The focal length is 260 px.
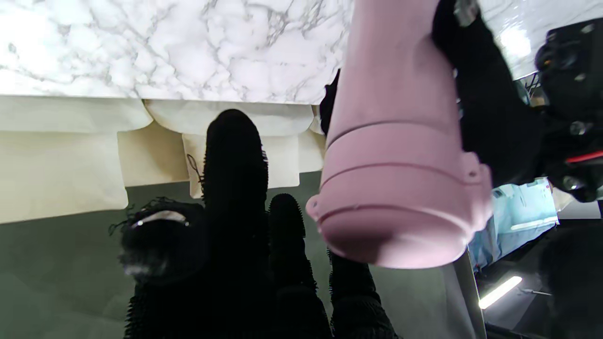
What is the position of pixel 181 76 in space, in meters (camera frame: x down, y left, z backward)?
(-0.139, 0.163, -0.370)

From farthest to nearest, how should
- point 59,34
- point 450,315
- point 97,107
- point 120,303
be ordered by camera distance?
point 450,315
point 97,107
point 120,303
point 59,34

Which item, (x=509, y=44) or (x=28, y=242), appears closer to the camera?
(x=28, y=242)

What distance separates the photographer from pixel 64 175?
0.434 metres

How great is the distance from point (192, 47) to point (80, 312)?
448 mm

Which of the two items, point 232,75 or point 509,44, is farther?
point 509,44

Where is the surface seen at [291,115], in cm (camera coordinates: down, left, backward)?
(-16.3, 1.1, -73.2)

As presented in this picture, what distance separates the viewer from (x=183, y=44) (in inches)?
11.94

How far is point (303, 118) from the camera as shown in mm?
756

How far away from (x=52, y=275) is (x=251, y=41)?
46.7 cm

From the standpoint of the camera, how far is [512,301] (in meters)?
3.234

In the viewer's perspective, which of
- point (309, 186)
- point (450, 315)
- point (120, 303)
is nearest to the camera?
point (120, 303)

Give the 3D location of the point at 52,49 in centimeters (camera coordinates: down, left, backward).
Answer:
(-13.1, 25.6, -26.6)

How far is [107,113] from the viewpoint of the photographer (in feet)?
1.582

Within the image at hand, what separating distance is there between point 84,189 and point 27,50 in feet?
0.860

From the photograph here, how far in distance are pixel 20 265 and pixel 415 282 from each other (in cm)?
111.6

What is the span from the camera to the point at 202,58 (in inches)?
13.22

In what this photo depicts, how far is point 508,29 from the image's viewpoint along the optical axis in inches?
15.99

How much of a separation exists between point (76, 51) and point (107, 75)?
0.054 meters

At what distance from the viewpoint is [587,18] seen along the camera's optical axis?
0.413m

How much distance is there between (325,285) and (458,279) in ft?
2.845

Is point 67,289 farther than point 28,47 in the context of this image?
Yes

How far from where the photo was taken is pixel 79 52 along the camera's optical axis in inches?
10.97
